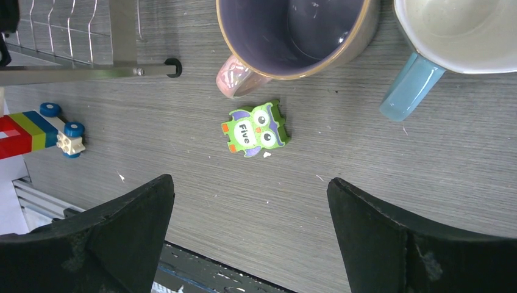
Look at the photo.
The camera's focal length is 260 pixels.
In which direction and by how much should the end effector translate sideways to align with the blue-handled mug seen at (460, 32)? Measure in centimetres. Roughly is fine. 16 centimetres to the right
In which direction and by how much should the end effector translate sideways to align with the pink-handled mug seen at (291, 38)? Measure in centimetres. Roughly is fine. 4 centimetres to the right
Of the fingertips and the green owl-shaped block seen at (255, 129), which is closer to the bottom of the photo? The fingertips
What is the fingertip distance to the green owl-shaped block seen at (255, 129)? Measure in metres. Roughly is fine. Around 0.14 metres
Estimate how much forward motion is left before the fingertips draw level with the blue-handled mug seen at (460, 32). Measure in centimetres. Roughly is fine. Around 11 centimetres
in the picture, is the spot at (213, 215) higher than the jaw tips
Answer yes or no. No
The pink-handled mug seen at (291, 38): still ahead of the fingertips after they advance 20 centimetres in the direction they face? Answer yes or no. No
